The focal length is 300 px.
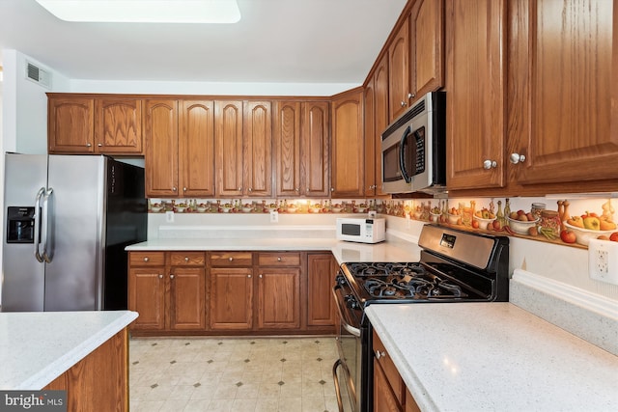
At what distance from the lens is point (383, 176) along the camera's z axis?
207cm

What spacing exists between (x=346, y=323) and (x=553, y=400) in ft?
2.78

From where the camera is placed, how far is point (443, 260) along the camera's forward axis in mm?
1671

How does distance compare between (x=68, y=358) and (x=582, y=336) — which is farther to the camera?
(x=582, y=336)

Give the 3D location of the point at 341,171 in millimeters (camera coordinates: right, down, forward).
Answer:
(315, -339, 2951)

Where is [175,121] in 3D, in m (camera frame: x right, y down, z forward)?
(-1.33, -0.84, 3.01)

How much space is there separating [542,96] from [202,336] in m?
2.95

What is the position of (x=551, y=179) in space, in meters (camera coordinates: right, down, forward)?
(0.59, -0.06, 0.74)

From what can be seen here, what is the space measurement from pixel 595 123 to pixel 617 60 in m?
0.12

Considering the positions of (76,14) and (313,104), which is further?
(313,104)

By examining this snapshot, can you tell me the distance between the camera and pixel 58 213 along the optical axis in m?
2.45

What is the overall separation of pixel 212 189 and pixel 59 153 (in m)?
1.54

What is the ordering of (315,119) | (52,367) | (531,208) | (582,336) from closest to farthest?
(52,367), (582,336), (531,208), (315,119)

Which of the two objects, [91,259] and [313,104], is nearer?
[91,259]

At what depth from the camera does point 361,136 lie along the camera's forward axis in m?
2.80

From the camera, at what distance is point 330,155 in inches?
120

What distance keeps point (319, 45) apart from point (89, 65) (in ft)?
7.14

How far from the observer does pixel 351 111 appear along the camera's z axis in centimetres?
288

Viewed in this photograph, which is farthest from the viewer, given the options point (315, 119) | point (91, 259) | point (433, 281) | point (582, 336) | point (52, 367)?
point (315, 119)

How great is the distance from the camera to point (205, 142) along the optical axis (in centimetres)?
302

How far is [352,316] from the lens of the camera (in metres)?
1.36

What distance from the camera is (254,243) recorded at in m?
2.95

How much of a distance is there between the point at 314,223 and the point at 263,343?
1293 millimetres
